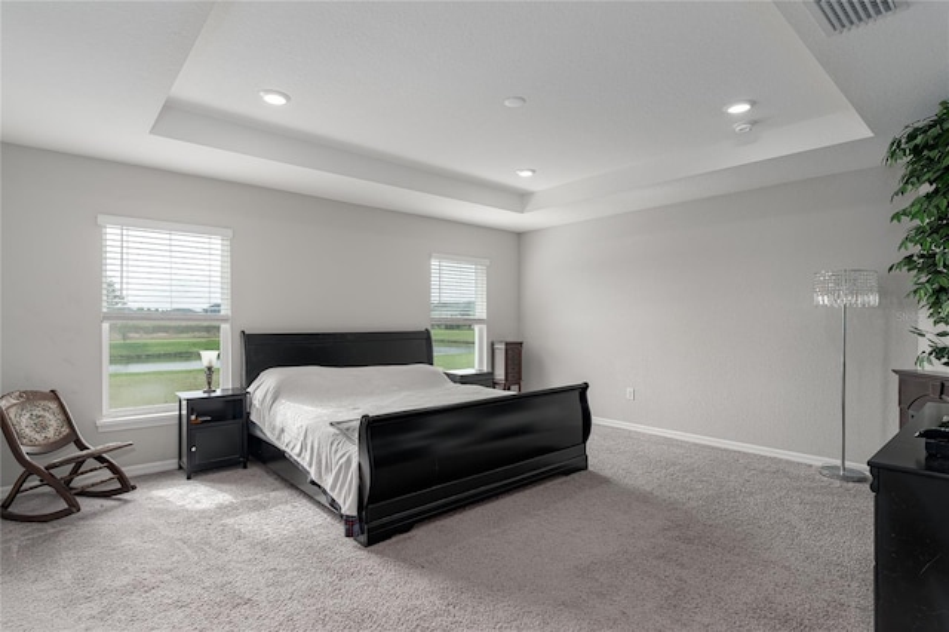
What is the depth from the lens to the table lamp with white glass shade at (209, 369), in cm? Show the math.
Edges: (208, 349), (213, 392)
Actual span parallel to the image plane ≈ 35.0 cm
Apparent span = √((213 - 208)² + (392 - 349)²) = 43 px
Focal length ≈ 500 px
Depth = focal length × actual span / apparent span = 500 × 35.0 / 43 = 407.0 cm
